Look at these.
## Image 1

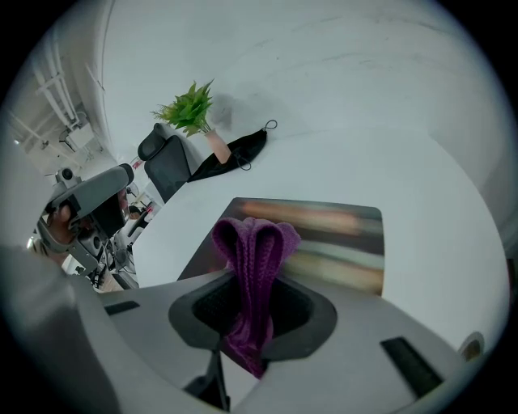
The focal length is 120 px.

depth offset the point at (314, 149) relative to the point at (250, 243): 0.179 meters.
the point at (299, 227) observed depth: 0.145 meters.
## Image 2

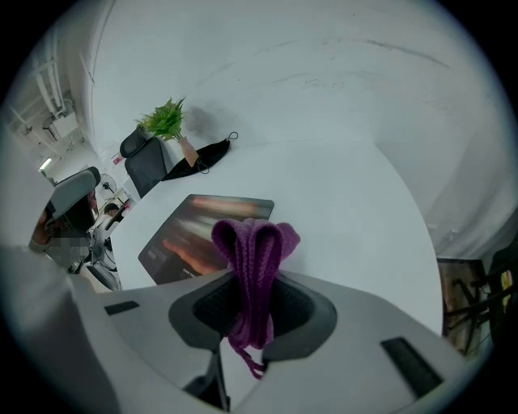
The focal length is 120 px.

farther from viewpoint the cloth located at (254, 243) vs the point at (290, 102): The point at (290, 102).
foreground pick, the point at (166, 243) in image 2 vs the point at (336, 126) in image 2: The point at (166, 243) in image 2.
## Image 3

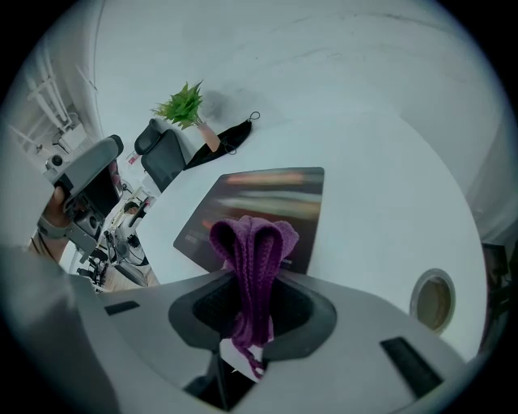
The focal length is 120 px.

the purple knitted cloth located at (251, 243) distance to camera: 0.090 meters.
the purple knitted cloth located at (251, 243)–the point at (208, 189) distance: 0.247 meters.
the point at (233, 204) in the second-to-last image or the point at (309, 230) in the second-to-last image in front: The point at (309, 230) in the second-to-last image.
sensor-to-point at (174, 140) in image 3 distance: 0.656 meters.
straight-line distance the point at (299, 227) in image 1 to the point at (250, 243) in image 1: 0.079 meters.
